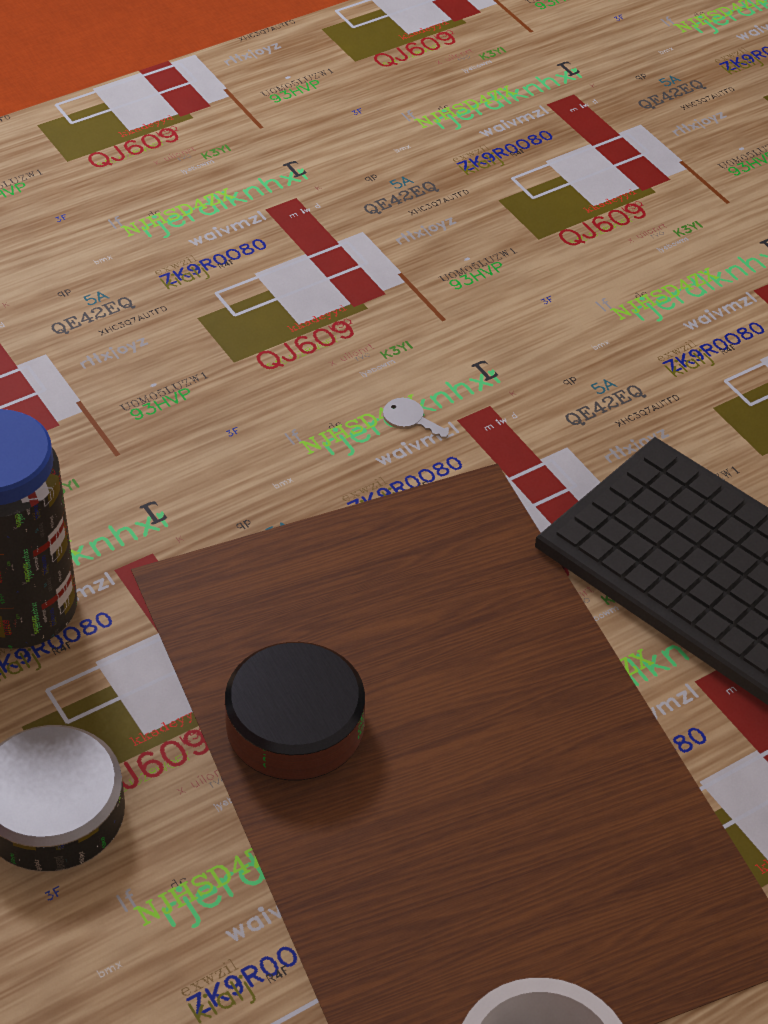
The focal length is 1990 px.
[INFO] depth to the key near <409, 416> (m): 1.41
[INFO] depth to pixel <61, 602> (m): 1.25
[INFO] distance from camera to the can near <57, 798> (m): 1.15
